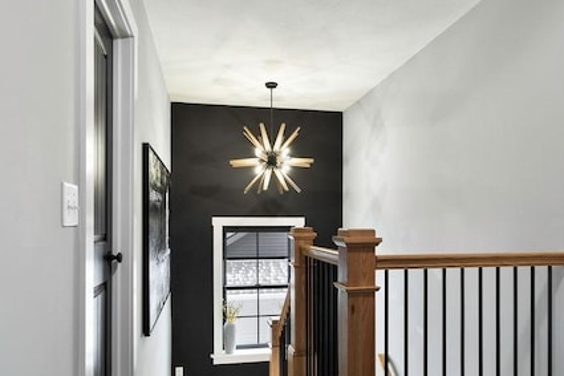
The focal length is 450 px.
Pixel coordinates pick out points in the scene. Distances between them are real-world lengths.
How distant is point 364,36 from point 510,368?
2.52 m

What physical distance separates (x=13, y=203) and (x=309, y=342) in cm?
202

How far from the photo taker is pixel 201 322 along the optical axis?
208 inches

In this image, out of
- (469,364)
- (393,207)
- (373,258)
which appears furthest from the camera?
(393,207)

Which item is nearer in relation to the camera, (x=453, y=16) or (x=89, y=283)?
(x=89, y=283)

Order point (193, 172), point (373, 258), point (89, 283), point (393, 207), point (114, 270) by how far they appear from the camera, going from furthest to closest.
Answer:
point (193, 172)
point (393, 207)
point (114, 270)
point (373, 258)
point (89, 283)

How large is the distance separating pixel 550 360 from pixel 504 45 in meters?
1.79

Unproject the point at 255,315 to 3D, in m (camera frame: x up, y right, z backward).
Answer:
(-1.64, -0.34, -5.61)

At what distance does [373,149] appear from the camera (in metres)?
4.78

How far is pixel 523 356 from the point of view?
2374 mm

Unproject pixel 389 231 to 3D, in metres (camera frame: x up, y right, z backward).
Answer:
(-0.43, 1.05, -4.30)

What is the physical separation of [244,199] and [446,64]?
9.63 ft

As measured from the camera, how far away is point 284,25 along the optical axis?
3.35m

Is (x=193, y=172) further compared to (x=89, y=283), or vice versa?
(x=193, y=172)

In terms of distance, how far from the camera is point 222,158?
5511 mm

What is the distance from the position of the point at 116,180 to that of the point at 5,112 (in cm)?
139

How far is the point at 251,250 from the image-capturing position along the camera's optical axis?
5663mm

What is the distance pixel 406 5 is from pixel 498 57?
694 millimetres

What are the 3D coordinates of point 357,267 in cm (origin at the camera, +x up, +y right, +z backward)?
(-32, 30, -177)

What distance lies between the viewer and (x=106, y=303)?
83.9 inches

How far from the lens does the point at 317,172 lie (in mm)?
5734

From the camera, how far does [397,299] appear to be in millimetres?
3947

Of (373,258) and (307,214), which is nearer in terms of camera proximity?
(373,258)
